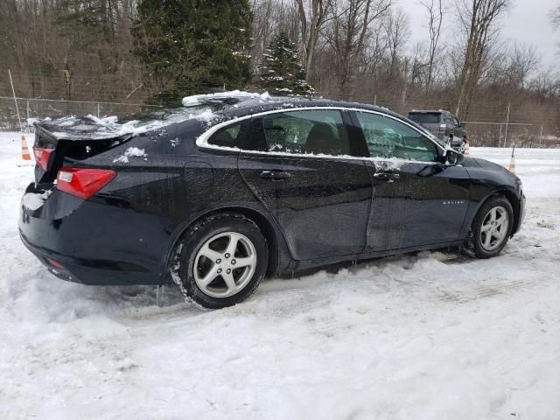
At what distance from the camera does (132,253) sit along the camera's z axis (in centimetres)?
285

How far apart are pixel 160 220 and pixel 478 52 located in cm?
2988

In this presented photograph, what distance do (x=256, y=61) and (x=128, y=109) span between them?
1522 centimetres

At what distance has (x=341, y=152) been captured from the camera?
356cm

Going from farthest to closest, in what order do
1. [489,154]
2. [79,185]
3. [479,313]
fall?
[489,154]
[479,313]
[79,185]

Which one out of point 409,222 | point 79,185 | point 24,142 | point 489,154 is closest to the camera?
point 79,185

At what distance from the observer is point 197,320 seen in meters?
3.04

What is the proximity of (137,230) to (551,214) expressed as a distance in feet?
21.3

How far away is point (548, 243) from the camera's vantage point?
17.0 feet

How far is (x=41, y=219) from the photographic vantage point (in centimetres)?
287

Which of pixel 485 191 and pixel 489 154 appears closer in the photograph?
pixel 485 191

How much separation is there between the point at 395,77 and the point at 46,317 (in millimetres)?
37969

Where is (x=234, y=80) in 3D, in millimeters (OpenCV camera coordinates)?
(-1989, -5696, 18938)

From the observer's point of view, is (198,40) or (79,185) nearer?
(79,185)

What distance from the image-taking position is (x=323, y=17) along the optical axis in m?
24.8

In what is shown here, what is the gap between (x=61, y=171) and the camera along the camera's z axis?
2.80m

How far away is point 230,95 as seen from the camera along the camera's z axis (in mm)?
3756

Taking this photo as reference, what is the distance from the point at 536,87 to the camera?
41969 mm

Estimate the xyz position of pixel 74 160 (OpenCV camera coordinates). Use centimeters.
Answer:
(-132, -32, 277)

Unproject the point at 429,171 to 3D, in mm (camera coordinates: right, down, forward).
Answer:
(1395, -356, 4012)

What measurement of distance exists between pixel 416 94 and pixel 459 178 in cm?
3181

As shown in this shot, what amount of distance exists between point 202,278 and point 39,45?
29.4 metres

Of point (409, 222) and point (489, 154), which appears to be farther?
point (489, 154)
